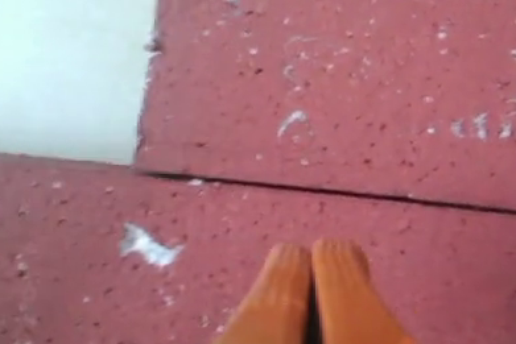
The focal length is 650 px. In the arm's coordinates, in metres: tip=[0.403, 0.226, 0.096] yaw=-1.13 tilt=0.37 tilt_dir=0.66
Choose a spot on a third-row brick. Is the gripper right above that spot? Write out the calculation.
Third-row brick: at (57, 330)
Spot straight below the gripper: (329, 229)
Offset right in the image ≈ -0.076 m
Offset up in the image ≈ -0.029 m
Image right, in the arm's axes = (cos(yaw), sin(yaw)) = (cos(-1.13), sin(-1.13)) = (0.427, -0.904)
Image up, in the arm's axes = (-sin(yaw), cos(yaw)) = (0.904, 0.427)
Move = offset right * image right + offset up * image up = -0.076 * (0.427, -0.904) + (-0.029) * (0.904, 0.427) = (-0.059, 0.056) m
Goal = tip + move = (0.403, 0.226) + (-0.059, 0.056) = (0.344, 0.282) m
Length of the move = sqrt((-0.059)^2 + 0.056^2) = 0.081 m
Lined up (within 0.02 m)? 0.081 >= 0.02, so no
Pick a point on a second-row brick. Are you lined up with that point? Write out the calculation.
Second-row brick: at (425, 1)
Spot straight below the gripper: (329, 229)
Offset right in the image ≈ 0.026 m
Offset up in the image ≈ 0.066 m
Image right, in the arm's axes = (cos(yaw), sin(yaw)) = (cos(-1.13), sin(-1.13)) = (0.427, -0.904)
Image up, in the arm's axes = (-sin(yaw), cos(yaw)) = (0.904, 0.427)
Move = offset right * image right + offset up * image up = 0.026 * (0.427, -0.904) + 0.066 * (0.904, 0.427) = (0.071, 0.005) m
Goal = tip + move = (0.403, 0.226) + (0.071, 0.005) = (0.474, 0.231) m
Length of the move = sqrt(0.071^2 + 0.005^2) = 0.071 m
Lined up (within 0.02 m)? 0.071 >= 0.02, so no
